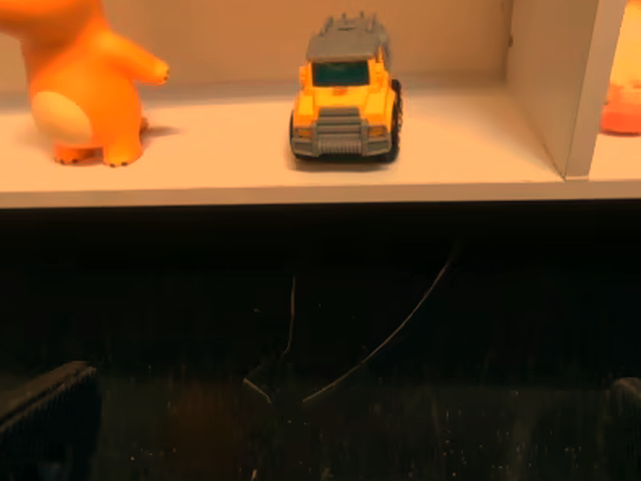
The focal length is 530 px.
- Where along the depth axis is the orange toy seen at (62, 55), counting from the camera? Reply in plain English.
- 30.1 cm.
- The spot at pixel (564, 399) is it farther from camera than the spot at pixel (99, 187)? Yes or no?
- no
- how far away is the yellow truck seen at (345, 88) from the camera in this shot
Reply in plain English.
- Looks like 29.3 cm.
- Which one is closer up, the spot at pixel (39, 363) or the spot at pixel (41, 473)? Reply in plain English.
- The spot at pixel (41, 473) is closer.
